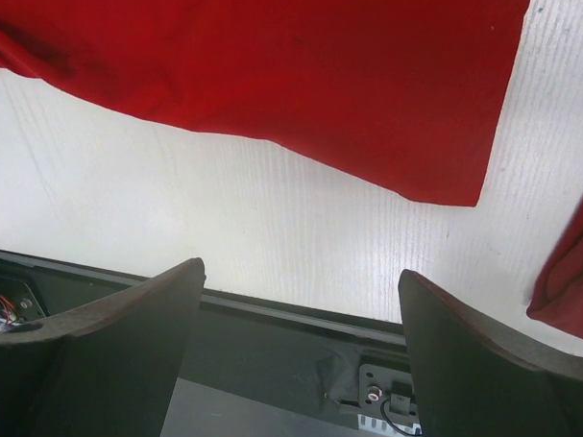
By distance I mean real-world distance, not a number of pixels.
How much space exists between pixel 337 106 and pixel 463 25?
73 millimetres

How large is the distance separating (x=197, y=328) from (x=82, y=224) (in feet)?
0.50

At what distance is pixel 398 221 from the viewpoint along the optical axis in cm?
25.1

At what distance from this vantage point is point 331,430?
0.41m

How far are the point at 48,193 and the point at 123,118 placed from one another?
5.21 inches

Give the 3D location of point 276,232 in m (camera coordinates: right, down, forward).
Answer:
(-0.012, 0.011, 0.290)

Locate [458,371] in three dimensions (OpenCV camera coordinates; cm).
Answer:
(4.2, 3.8, 9.1)

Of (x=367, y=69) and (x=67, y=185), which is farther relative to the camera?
(x=67, y=185)

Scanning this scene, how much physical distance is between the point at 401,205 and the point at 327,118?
74 mm

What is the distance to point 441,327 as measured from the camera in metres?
0.10

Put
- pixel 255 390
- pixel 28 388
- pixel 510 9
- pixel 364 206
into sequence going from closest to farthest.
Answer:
pixel 28 388 < pixel 510 9 < pixel 364 206 < pixel 255 390

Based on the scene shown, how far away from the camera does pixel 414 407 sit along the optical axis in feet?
1.07

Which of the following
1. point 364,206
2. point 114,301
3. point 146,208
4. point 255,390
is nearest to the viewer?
point 114,301

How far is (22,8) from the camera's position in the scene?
24.7 cm

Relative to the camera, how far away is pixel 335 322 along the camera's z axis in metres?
0.32

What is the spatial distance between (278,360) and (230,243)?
14.2cm

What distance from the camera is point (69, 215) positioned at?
35.5 cm

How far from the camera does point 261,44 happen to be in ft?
0.70

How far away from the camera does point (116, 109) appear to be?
262 mm

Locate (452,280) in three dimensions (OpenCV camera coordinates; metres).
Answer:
(0.114, 0.044, 0.261)

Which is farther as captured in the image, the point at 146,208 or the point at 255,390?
the point at 255,390

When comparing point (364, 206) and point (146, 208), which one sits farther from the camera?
point (146, 208)

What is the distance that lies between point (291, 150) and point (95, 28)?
0.14 meters
